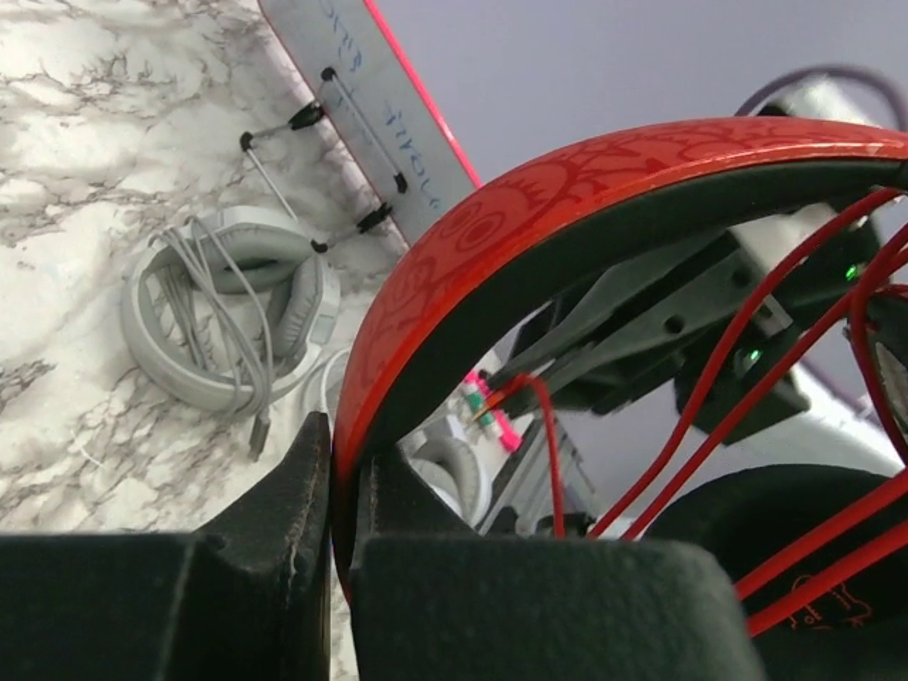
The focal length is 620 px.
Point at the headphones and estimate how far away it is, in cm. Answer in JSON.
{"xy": [254, 247], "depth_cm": 54.2}
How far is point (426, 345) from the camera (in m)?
0.101
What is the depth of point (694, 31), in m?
0.663
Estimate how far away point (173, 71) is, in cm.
66.2
